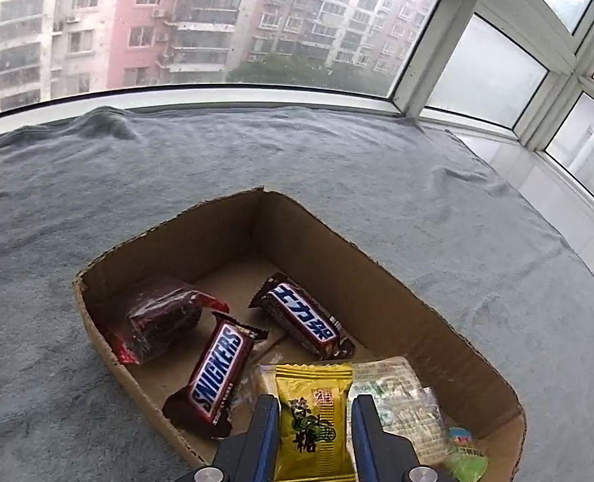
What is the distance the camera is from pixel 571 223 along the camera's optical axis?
1062 millimetres

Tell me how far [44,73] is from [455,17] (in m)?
0.713

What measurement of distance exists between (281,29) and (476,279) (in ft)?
1.557

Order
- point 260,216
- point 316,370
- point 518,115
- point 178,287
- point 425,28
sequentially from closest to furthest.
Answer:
point 316,370, point 178,287, point 260,216, point 425,28, point 518,115

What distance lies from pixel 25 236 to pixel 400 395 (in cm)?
32.7

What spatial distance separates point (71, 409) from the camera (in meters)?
0.180

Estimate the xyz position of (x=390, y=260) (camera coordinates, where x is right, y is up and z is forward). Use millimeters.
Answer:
(96, -19, 375)

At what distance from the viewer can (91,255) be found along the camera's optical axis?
0.273m

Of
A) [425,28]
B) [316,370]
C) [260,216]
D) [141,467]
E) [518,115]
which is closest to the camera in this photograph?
[316,370]

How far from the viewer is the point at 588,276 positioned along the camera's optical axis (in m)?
0.551

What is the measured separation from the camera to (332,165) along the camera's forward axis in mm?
493

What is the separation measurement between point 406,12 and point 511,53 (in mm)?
455

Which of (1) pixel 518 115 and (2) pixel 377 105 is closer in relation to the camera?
(2) pixel 377 105

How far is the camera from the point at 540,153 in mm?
1151

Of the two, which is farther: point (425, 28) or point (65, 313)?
point (425, 28)

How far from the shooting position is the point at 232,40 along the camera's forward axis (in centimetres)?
51.0

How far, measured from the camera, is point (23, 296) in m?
0.225

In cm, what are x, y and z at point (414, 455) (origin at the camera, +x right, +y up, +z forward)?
(3.0, -5.3, 7.9)

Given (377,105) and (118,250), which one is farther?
(377,105)

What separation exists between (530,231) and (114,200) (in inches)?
25.06

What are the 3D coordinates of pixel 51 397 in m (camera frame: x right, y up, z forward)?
(-0.155, -0.088, 0.180)

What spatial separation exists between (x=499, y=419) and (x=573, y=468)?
0.151 m

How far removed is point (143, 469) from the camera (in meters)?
0.169
